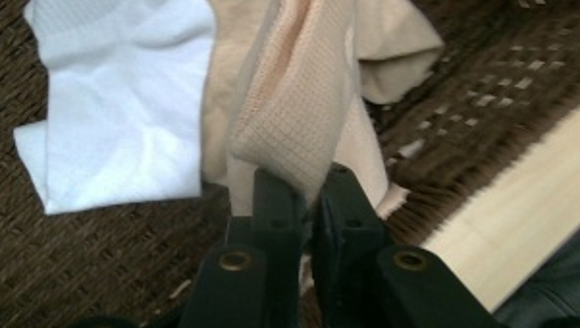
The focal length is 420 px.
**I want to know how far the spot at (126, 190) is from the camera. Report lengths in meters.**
Depth: 0.218 meters.

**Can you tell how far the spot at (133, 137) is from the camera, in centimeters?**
Roughly 21.6 centimeters from the viewpoint.

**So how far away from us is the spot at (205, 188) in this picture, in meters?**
The camera is 0.242 meters from the spot at (205, 188).

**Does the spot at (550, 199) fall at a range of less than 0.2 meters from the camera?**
no

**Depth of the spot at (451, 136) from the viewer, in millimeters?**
About 203 millimeters.

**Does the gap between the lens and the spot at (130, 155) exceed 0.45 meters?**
no

